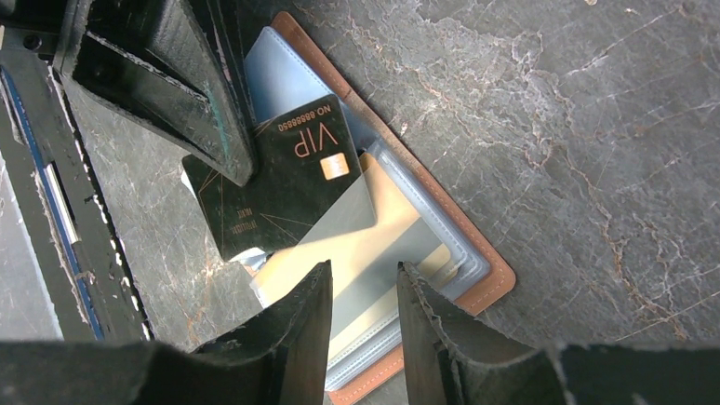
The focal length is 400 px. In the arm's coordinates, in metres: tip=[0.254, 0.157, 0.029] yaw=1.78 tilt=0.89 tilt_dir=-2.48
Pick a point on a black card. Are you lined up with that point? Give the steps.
Black card: at (262, 214)
Going straight down, the gripper lands at: (376, 265)
Gap right in the image ≈ -0.055 m
Gap up in the image ≈ 0.018 m
Image right, in the arm's axes = (cos(yaw), sin(yaw)) = (cos(1.78), sin(1.78)) = (-0.208, 0.978)
Image up, in the arm's axes = (-sin(yaw), cos(yaw)) = (-0.978, -0.208)
Move = gap right × image right + gap up × image up = -0.055 × (-0.208, 0.978) + 0.018 × (-0.978, -0.208) = (-0.006, -0.058) m
New position = tip + move = (0.254, 0.157) + (-0.006, -0.058) = (0.248, 0.099) m
Distance to move = √((-0.006)² + (-0.058)²) = 0.058 m
Lined up (within 0.02 m)? 0.058 ≥ 0.02, so no
